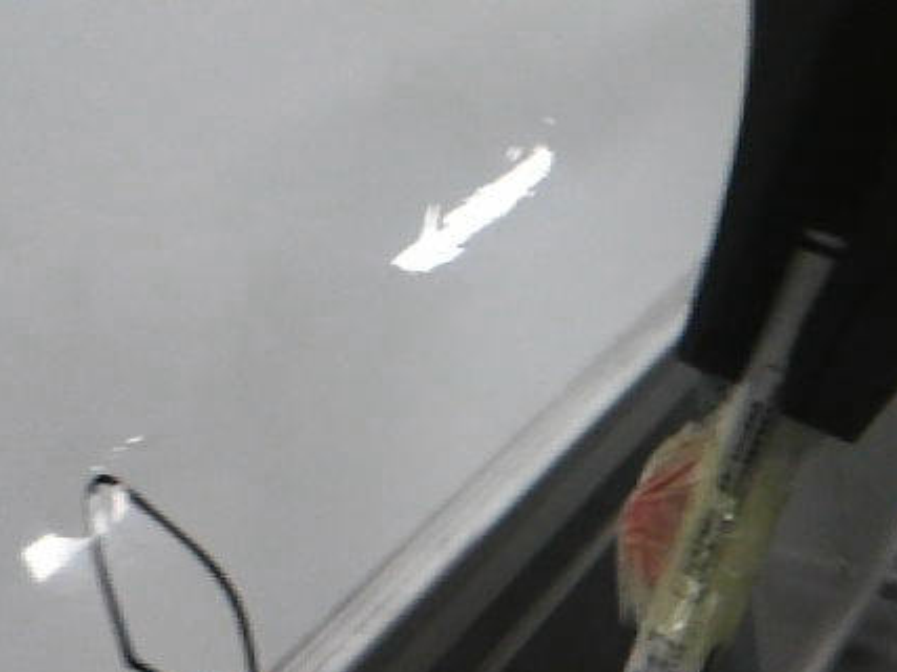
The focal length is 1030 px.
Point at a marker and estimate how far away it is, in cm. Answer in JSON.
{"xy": [751, 458], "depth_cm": 18.2}
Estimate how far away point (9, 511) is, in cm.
29.4
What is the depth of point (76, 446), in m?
0.307
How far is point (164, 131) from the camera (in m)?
0.340
